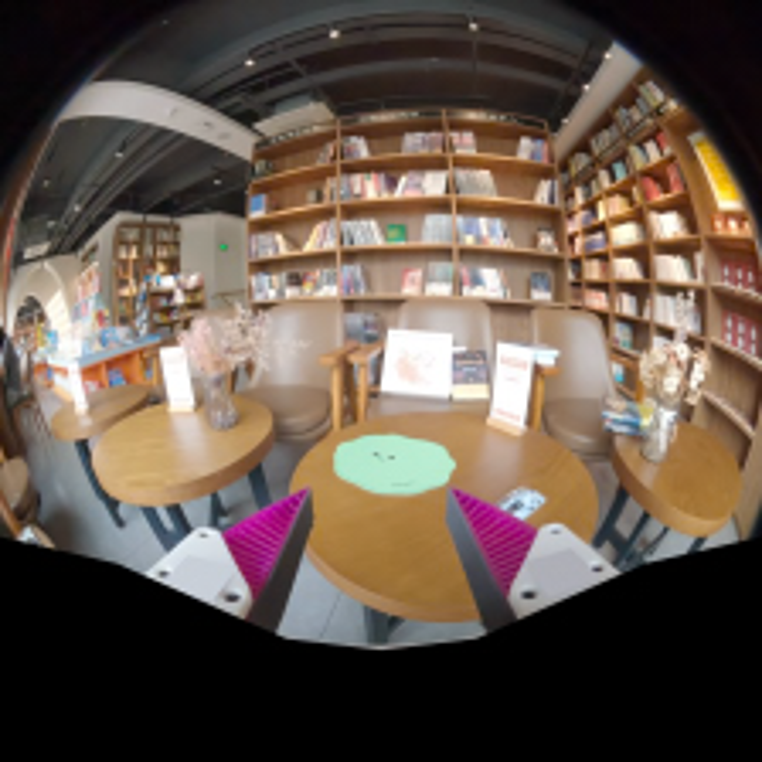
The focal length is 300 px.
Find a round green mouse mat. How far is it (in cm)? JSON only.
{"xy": [392, 464], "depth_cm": 59.2}
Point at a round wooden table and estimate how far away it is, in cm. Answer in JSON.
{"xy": [403, 545], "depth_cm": 38.1}
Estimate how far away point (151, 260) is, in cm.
377.8
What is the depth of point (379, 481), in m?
0.535
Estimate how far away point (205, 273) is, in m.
5.117
